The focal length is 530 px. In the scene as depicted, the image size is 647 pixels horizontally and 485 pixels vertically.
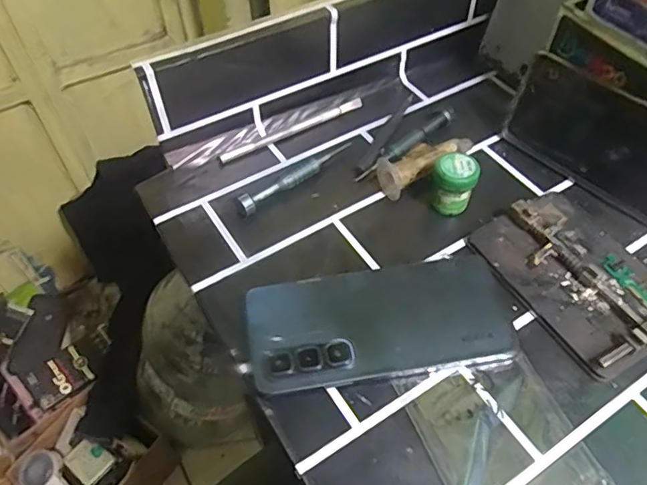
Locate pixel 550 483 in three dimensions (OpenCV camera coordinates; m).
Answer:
(0.124, 0.132, 0.291)

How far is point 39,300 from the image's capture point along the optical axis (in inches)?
42.98

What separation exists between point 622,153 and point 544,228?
0.16 meters

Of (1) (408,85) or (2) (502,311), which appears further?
(1) (408,85)

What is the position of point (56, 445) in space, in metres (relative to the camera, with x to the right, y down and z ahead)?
(-0.481, 0.365, 0.963)

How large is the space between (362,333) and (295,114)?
8.76 inches

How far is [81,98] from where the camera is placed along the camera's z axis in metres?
0.95

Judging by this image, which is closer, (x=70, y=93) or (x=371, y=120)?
(x=371, y=120)

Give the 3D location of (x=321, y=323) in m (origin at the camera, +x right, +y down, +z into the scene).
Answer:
(-0.001, 0.052, 0.341)

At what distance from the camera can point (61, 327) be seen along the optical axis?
1071 mm

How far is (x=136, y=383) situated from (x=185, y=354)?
19.9 cm

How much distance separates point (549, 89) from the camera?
495mm

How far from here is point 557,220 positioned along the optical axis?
38.3 centimetres

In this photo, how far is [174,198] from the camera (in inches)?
16.19

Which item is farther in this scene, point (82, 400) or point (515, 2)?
point (82, 400)

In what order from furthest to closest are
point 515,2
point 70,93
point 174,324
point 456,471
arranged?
1. point 70,93
2. point 174,324
3. point 515,2
4. point 456,471

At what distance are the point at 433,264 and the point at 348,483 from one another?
152 millimetres

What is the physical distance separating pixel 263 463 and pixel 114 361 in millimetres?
565

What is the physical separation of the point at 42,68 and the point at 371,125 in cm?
68.1

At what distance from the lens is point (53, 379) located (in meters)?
0.99

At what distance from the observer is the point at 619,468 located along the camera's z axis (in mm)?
298

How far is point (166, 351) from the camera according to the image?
0.88 metres

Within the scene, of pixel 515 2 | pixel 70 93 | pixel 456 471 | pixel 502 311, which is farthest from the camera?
pixel 70 93
